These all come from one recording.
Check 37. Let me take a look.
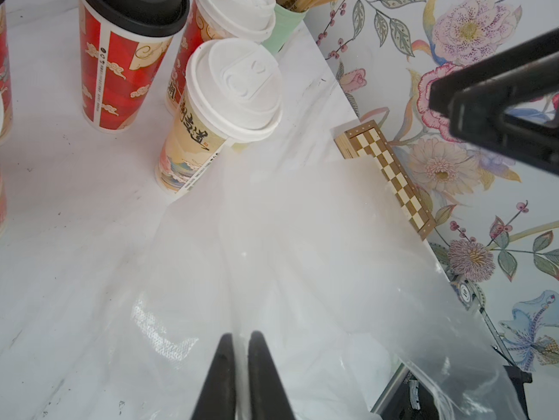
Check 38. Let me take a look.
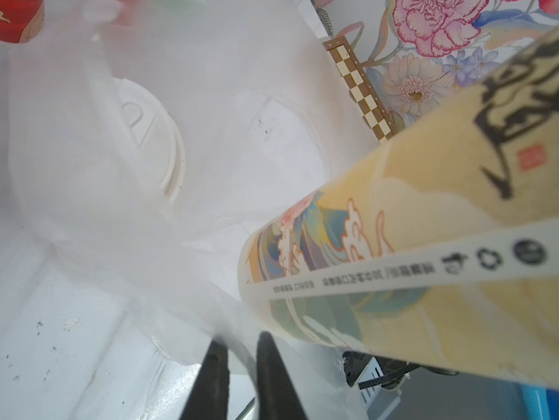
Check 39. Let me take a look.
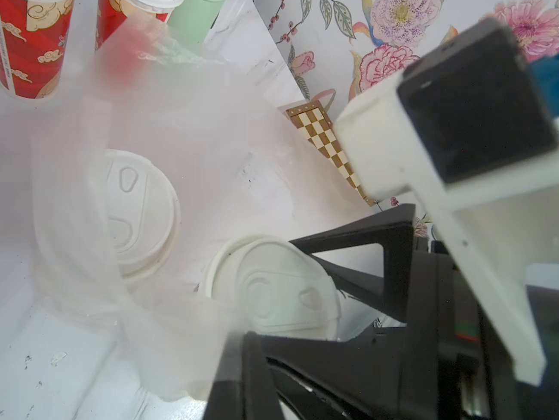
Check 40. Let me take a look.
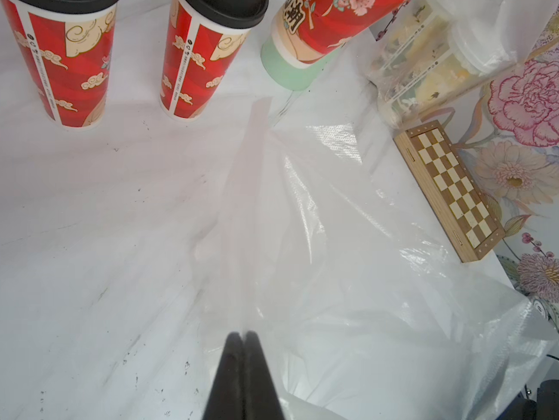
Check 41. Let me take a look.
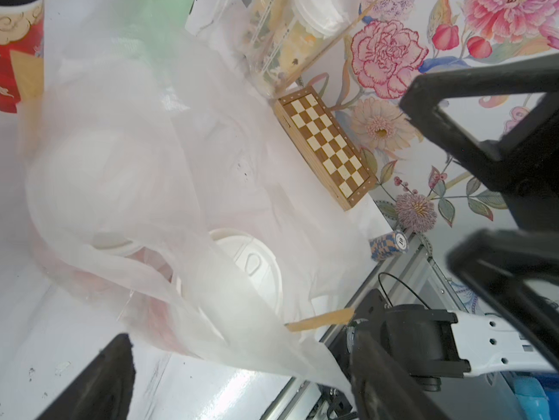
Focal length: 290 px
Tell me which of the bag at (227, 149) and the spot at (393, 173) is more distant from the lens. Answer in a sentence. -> That would be the spot at (393, 173).
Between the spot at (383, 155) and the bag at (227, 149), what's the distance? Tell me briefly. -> 38.1 centimetres or so.
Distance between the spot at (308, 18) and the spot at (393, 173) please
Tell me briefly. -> About 37.6 centimetres.
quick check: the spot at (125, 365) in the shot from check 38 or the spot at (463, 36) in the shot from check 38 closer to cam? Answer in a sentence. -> The spot at (125, 365) in the shot from check 38 is nearer the lens.
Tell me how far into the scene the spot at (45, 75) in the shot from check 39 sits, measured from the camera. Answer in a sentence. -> It's roughly 27.7 centimetres from the lens.
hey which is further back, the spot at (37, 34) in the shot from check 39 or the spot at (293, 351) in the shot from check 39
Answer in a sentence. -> It's the spot at (37, 34) in the shot from check 39.
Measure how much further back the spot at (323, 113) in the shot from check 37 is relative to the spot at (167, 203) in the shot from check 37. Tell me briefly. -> Roughly 25.2 centimetres.
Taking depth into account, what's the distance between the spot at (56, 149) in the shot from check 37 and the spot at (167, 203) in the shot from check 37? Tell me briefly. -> Estimated: 13.1 centimetres.
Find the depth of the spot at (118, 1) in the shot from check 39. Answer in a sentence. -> It's roughly 24.7 centimetres from the lens.
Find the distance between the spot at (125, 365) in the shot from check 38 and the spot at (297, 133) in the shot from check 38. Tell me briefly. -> About 36.1 centimetres, straight-line.
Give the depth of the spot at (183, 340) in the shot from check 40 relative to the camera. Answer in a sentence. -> The depth is 29.3 centimetres.
